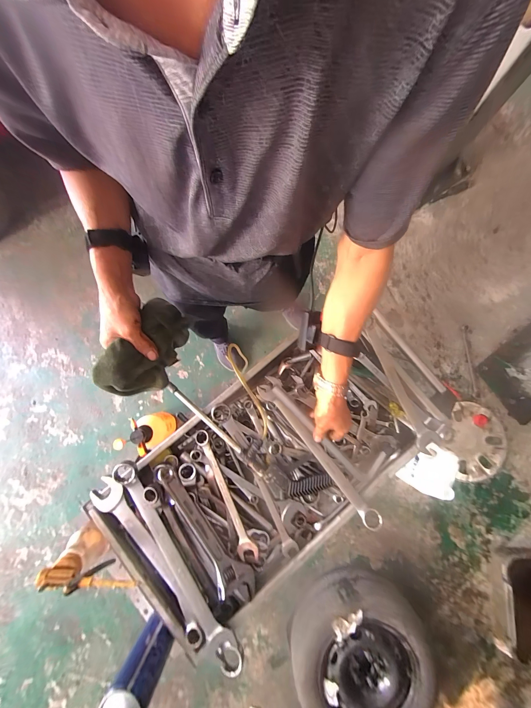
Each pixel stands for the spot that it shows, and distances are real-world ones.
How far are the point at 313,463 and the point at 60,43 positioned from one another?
1.999ft

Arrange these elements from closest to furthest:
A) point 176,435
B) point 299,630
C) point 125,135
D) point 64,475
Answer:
point 125,135 < point 176,435 < point 299,630 < point 64,475

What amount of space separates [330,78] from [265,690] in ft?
5.98

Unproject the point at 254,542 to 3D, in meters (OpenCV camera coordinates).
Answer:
(-0.021, 0.360, 0.499)

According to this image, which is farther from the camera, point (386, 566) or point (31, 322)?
point (31, 322)

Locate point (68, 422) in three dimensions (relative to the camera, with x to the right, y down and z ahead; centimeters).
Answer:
(-91.0, 31.4, 120.2)

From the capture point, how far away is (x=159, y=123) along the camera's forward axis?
184 millimetres

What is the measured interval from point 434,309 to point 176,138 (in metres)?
1.42

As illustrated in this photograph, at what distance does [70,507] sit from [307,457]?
118.7 centimetres

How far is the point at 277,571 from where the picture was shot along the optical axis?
0.50m

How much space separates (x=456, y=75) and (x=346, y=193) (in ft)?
0.37

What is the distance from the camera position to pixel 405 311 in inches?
50.28

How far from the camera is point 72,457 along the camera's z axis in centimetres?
116.2

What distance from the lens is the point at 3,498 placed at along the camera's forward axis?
1.09 meters

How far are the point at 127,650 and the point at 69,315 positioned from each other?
161.6cm

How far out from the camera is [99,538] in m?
0.52

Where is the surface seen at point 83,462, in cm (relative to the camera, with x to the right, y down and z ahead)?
(-80.7, 48.2, 115.9)

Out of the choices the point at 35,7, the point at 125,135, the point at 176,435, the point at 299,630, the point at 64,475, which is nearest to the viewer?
the point at 35,7

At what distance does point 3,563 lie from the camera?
106.7 cm

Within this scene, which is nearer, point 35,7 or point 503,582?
point 35,7

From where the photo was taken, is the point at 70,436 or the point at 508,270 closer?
the point at 70,436

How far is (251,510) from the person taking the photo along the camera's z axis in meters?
0.53

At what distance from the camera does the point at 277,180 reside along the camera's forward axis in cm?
23.0
